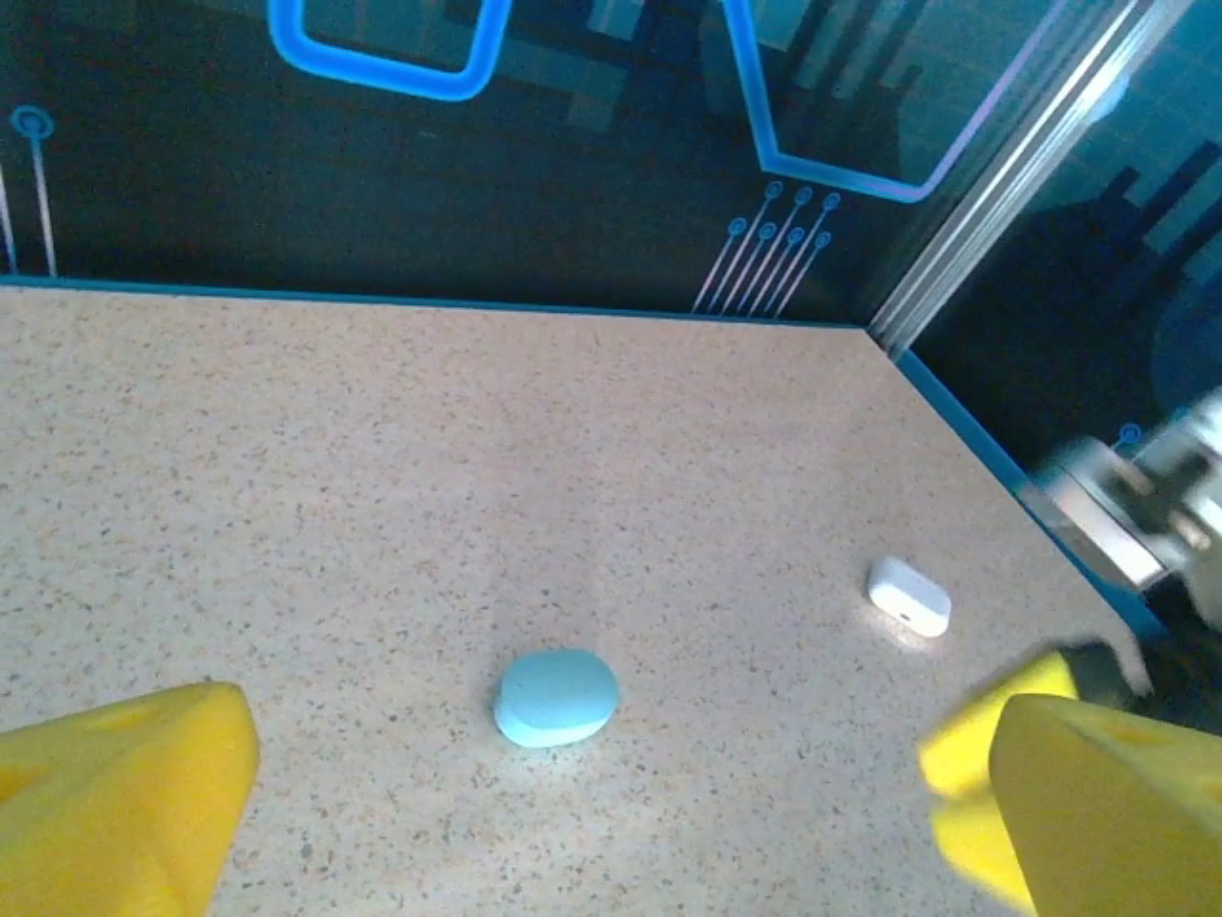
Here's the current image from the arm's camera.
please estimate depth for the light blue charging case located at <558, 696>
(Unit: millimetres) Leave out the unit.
346
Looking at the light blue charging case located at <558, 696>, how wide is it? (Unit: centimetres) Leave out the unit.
5.9
